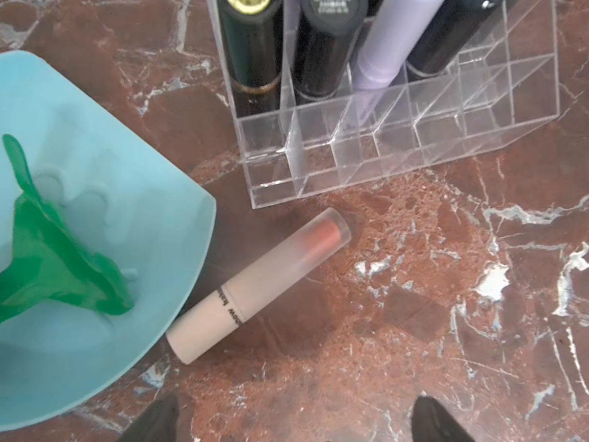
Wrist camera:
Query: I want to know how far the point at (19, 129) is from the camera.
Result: Approximately 0.165m
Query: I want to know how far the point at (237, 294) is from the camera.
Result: Approximately 0.148m
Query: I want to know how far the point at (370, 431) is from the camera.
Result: Approximately 0.161m
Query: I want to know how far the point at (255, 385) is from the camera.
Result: Approximately 0.160m
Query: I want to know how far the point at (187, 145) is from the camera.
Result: Approximately 0.176m
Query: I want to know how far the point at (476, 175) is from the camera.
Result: Approximately 0.190m
